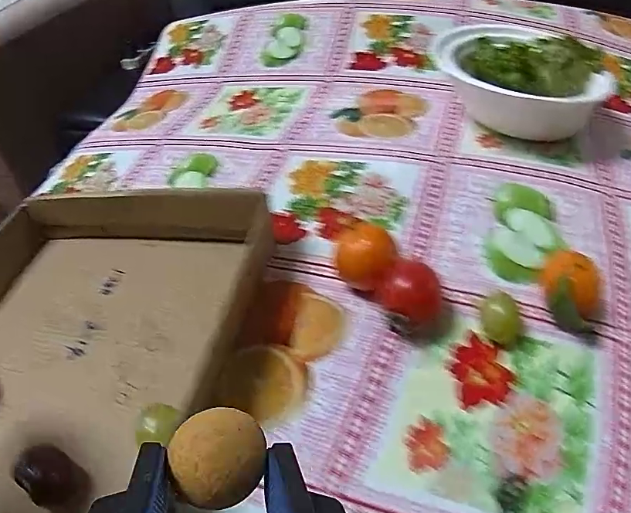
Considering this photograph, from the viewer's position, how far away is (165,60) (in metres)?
0.527

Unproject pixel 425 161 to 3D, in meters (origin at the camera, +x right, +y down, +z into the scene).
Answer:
(0.079, -0.068, 0.329)

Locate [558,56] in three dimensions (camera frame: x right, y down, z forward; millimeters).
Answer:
(188, -154, 302)

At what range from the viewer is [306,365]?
0.223m

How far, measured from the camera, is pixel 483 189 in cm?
30.0

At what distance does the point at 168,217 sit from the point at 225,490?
0.218 metres

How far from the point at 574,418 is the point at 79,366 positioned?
0.251m

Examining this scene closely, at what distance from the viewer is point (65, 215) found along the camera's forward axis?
1.032ft

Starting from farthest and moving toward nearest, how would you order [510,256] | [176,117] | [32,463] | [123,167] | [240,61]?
[240,61] → [176,117] → [123,167] → [510,256] → [32,463]

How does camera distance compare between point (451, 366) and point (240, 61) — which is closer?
point (451, 366)

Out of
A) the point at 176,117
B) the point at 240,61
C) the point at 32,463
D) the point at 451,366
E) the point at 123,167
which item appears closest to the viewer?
the point at 32,463

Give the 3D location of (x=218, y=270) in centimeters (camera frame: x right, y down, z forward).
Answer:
(-5.7, 0.8, 27.5)

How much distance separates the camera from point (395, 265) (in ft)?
0.743

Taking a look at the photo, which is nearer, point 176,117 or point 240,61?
point 176,117

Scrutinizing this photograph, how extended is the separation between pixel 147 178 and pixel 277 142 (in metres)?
0.111

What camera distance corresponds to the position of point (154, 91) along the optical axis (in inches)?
19.92

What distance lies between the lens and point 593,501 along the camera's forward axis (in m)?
0.152

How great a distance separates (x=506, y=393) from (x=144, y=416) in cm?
16.1

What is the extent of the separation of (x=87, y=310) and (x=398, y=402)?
18.9cm

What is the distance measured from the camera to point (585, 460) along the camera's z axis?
0.166m

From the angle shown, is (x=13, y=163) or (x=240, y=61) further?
(x=13, y=163)

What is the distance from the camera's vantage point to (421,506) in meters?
0.164

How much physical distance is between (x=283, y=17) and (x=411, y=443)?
476mm
